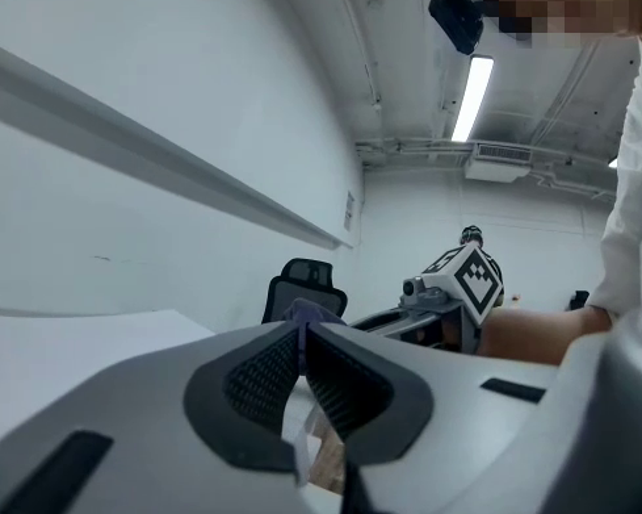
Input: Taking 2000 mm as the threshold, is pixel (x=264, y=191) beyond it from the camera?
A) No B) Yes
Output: A) No
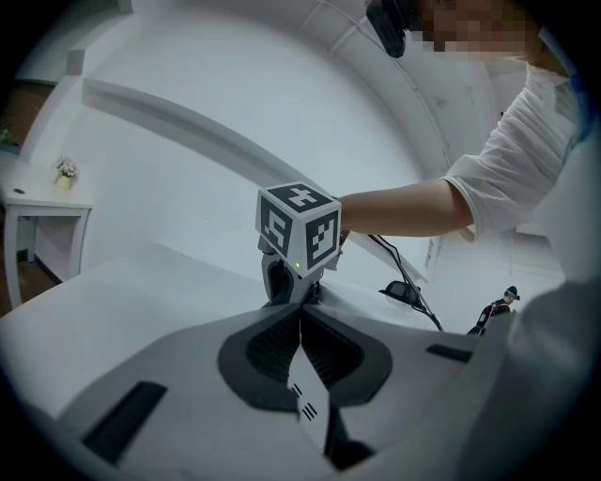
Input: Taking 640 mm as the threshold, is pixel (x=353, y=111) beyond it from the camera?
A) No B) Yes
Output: B) Yes
